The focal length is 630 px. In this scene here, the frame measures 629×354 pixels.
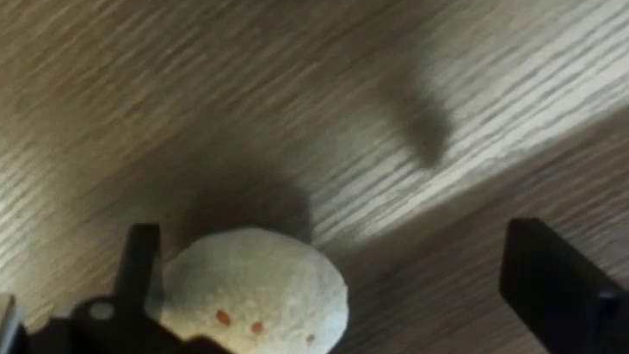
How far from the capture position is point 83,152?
0.152 metres

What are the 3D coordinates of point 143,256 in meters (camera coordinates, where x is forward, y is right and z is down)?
(0.135, -0.038, 0.017)

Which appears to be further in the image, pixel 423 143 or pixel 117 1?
pixel 423 143

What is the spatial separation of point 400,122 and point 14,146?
0.097 m

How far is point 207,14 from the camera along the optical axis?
0.141 m

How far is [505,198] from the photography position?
185 millimetres

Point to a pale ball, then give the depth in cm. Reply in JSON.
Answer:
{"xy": [253, 295], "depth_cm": 14.8}

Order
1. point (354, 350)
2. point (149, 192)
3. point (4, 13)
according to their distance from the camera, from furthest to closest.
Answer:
1. point (354, 350)
2. point (149, 192)
3. point (4, 13)

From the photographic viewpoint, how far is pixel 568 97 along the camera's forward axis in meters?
0.171

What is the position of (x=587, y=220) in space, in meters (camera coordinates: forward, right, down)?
(0.195, 0.077, 0.013)

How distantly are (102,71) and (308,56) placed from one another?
0.049 meters

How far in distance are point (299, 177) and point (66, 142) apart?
0.061 meters

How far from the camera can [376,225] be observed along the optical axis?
0.182 meters

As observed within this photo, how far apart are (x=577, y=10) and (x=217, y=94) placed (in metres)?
0.087

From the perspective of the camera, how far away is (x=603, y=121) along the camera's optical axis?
0.177 metres

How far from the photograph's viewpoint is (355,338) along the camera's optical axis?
0.675 ft

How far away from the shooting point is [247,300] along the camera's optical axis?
5.80 inches

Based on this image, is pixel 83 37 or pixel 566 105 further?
pixel 566 105
